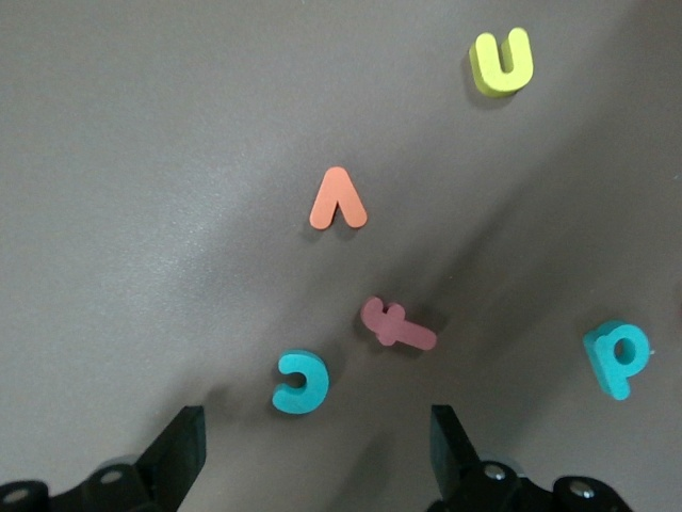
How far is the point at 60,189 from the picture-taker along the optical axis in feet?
0.523

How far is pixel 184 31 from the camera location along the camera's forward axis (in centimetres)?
16.2

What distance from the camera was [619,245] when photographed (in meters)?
0.185

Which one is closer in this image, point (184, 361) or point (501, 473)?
point (501, 473)

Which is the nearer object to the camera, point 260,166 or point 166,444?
point 166,444

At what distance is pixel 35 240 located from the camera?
0.522 feet

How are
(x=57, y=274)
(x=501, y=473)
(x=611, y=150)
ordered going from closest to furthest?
1. (x=501, y=473)
2. (x=57, y=274)
3. (x=611, y=150)

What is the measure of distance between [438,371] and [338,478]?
6.3cm

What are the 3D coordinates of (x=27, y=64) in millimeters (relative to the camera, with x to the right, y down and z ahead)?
(-121, -75, 157)

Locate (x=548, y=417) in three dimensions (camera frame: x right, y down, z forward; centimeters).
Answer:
(9.2, 7.1, 18.5)

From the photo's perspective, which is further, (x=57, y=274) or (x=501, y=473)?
(x=57, y=274)

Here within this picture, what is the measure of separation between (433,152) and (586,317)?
0.334ft

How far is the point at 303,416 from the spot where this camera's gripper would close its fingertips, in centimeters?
1.2

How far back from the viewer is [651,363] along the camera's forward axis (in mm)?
189

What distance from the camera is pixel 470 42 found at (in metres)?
0.175

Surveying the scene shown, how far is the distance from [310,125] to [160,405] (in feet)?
0.425

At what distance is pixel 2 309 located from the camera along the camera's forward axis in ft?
0.521

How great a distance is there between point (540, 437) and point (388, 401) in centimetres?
7.3

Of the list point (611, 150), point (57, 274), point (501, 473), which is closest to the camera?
point (501, 473)

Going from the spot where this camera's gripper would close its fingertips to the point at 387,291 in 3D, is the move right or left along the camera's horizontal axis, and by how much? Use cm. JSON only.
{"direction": "right", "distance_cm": 2.9}

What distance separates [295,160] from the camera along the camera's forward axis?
0.169 meters

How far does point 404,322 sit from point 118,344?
0.115 m

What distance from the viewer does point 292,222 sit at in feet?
0.557

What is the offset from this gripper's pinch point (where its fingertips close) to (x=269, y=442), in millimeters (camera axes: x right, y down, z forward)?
(-21, 14, 8)

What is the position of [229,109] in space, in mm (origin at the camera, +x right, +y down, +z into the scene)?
(-46, -61, 165)

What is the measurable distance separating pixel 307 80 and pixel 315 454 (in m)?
0.156

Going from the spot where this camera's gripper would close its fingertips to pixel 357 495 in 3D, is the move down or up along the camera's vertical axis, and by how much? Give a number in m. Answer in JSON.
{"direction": "down", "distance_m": 0.039}
